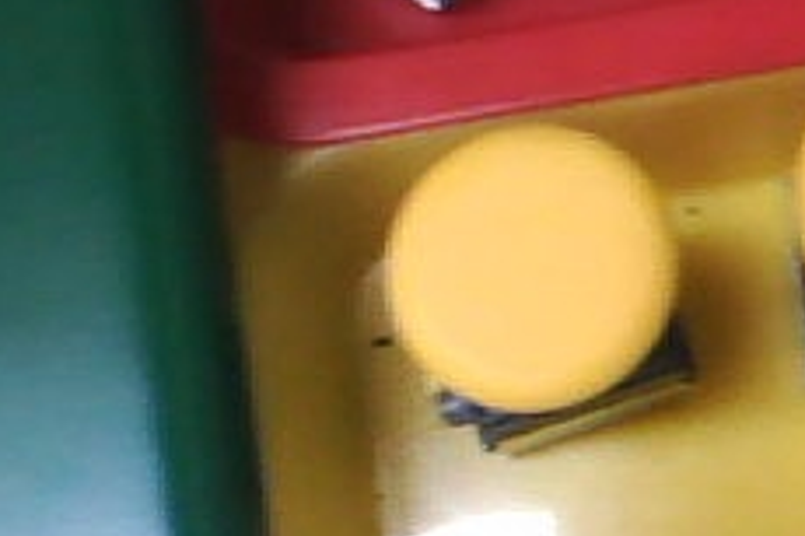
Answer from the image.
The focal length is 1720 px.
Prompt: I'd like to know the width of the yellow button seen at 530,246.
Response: roughly 3.8cm

